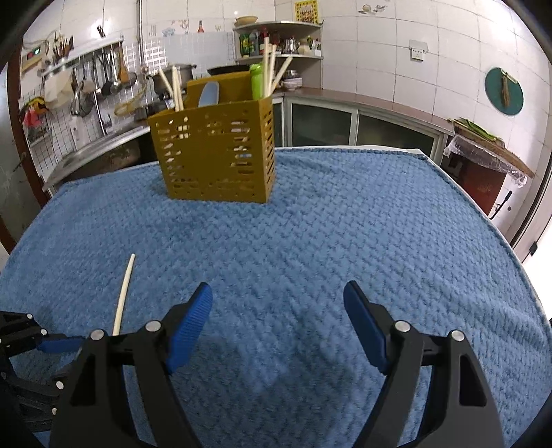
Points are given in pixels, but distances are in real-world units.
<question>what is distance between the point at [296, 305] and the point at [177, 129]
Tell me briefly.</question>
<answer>Approximately 23.5 centimeters.</answer>
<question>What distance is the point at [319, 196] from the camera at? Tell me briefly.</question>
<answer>Roughly 27.9 centimeters from the viewpoint.</answer>
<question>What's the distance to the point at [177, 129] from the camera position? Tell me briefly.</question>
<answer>Approximately 22.1 centimeters.</answer>
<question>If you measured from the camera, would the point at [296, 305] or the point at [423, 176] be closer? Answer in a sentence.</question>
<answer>That's the point at [296, 305].</answer>
